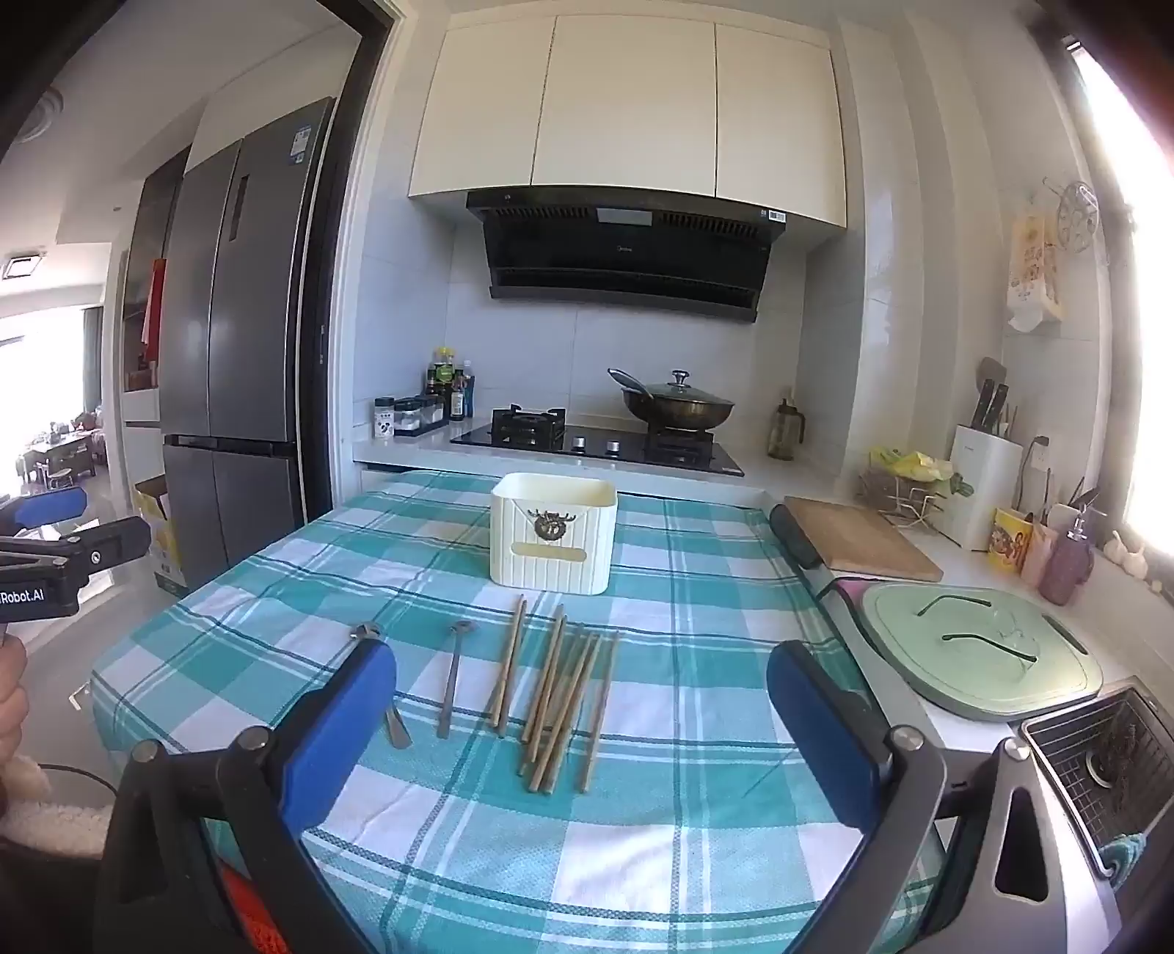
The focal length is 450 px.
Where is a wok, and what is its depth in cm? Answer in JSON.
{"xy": [682, 405], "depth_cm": 109.3}
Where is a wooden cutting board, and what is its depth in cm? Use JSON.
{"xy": [850, 538], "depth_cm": 63.1}
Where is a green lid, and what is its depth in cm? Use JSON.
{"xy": [952, 657], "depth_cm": 32.9}
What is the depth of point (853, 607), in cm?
45.2
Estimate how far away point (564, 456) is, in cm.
106.6
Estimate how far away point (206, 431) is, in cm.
107.8
